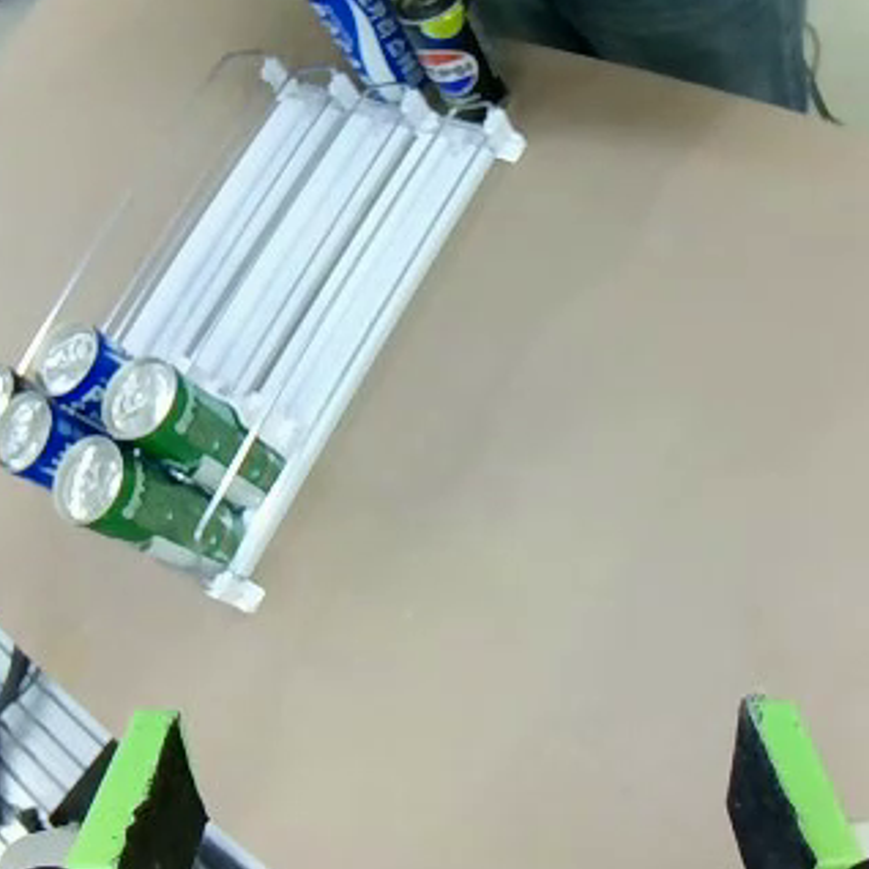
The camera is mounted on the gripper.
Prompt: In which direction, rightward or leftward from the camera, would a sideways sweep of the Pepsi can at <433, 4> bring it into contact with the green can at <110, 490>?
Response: leftward

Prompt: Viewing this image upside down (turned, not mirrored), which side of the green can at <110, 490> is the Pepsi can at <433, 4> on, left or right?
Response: left

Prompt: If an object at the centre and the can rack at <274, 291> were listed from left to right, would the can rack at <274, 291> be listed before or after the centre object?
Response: before

